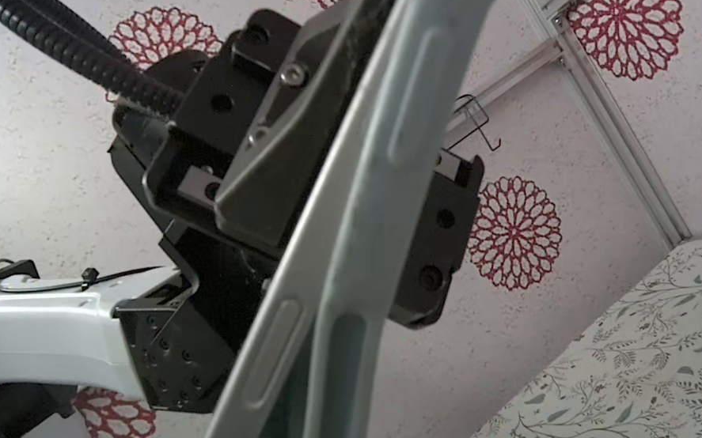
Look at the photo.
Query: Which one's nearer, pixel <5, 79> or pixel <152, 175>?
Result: Pixel <152, 175>
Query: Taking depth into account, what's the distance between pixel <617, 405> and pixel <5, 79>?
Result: 0.843 metres
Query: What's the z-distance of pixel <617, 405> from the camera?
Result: 0.575 metres
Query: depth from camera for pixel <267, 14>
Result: 0.170 metres
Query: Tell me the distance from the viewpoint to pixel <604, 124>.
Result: 0.850 metres
